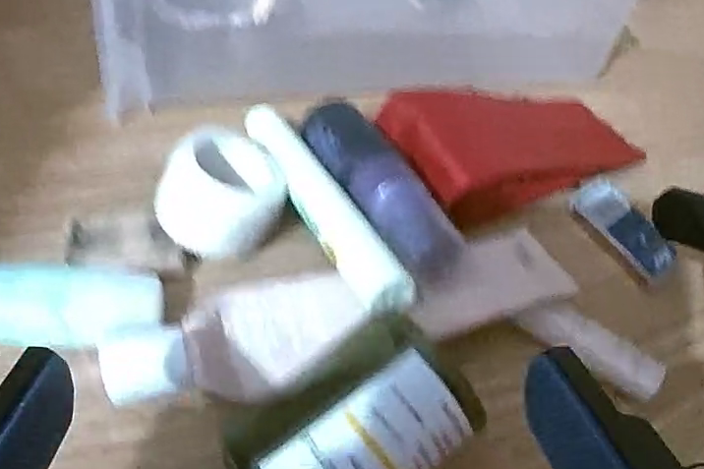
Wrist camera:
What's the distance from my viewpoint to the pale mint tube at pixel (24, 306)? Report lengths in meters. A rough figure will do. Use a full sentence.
From where the picture was taken, the pale mint tube at pixel (24, 306) is about 0.16 m away.
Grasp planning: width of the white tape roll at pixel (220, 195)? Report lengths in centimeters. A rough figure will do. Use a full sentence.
The physical width of the white tape roll at pixel (220, 195) comes out to 4 cm.
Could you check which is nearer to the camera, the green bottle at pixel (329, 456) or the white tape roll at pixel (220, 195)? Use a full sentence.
Checking the green bottle at pixel (329, 456) against the white tape roll at pixel (220, 195), the one with less depth is the green bottle.
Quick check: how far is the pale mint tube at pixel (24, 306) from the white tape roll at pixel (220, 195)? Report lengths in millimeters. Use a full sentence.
The distance from the pale mint tube at pixel (24, 306) to the white tape roll at pixel (220, 195) is 69 mm.
